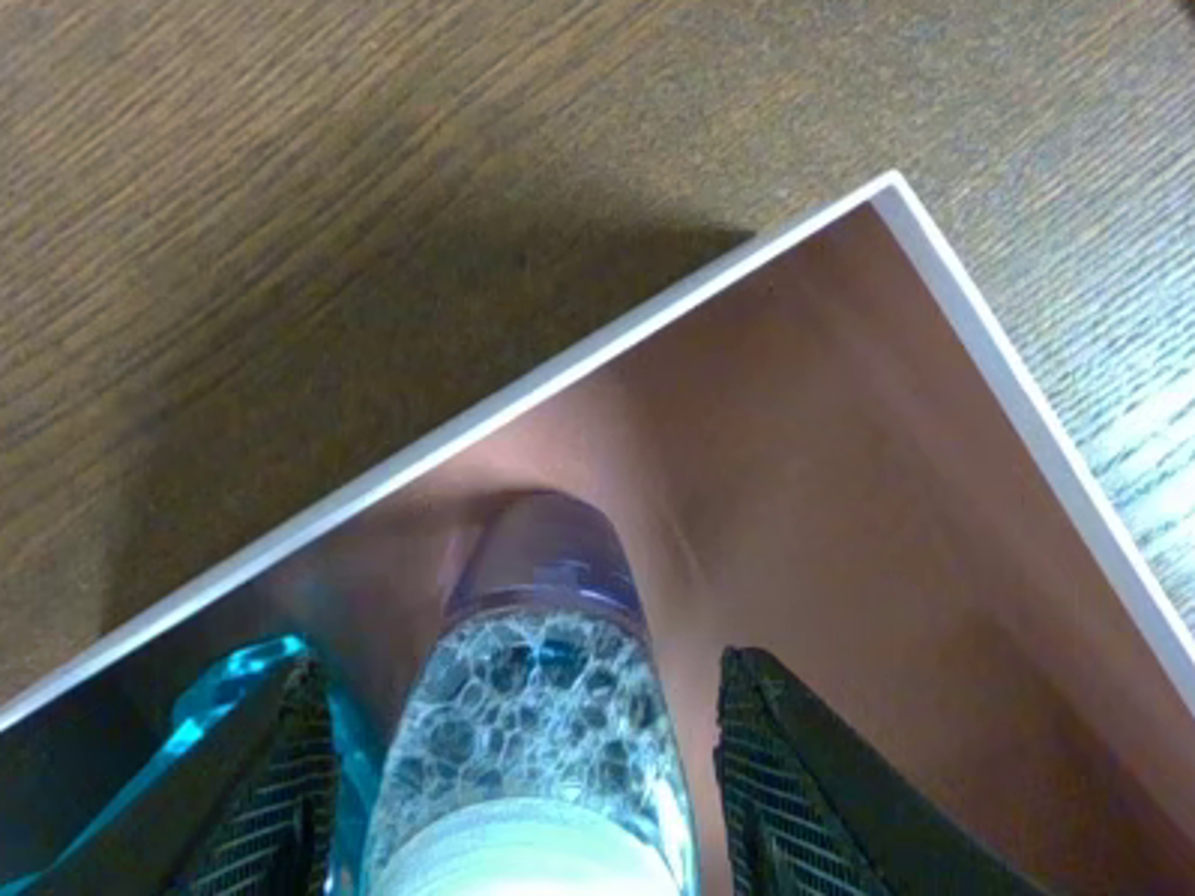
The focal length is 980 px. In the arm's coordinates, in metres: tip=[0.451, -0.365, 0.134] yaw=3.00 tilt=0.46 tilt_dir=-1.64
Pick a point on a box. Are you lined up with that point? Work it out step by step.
Box: pixel (804, 427)
Where the gripper would land: (550, 530)
Gap right in the picture ≈ 0.059 m
Gap up in the picture ≈ 0.018 m
Picture right, in the arm's axes = (cos(yaw), sin(yaw)) = (cos(3.00), sin(3.00)) = (-0.990, 0.141)
Picture up, in the arm's axes = (-sin(yaw), cos(yaw)) = (-0.141, -0.990)
Move = gap right · picture right + gap up · picture up = 0.059 · (-0.990, 0.141) + 0.018 · (-0.141, -0.990) = (-0.061, -0.010) m
New position = tip + move = (0.451, -0.365) + (-0.061, -0.010) = (0.390, -0.375) m
Length of the move = √((-0.061)² + (-0.010)²) = 0.062 m
Lined up (within 0.02 m)? 0.062 ≥ 0.02, so no
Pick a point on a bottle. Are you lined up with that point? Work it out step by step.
Bottle: pixel (528, 801)
Where the gripper would land: (550, 530)
Gap right in the picture ≈ 0.000 m
Gap up in the picture ≈ -0.018 m
Picture right, in the arm's axes = (cos(yaw), sin(yaw)) = (cos(3.00), sin(3.00)) = (-0.990, 0.141)
Picture up, in the arm's axes = (-sin(yaw), cos(yaw)) = (-0.141, -0.990)
Move = gap right · picture right + gap up · picture up = 0.000 · (-0.990, 0.141) + (-0.018) · (-0.141, -0.990) = (0.003, 0.018) m
New position = tip + move = (0.451, -0.365) + (0.003, 0.018) = (0.454, -0.347) m
Length of the move = √(0.003² + 0.018²) = 0.018 m
Lined up (within 0.02 m)? 0.018 < 0.02, so yes
